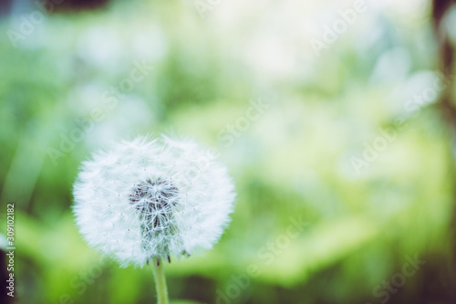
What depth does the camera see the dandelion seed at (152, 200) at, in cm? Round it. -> About 17cm.
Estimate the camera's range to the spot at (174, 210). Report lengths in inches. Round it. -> Maybe 7in.
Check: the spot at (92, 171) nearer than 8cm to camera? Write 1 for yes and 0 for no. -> 0
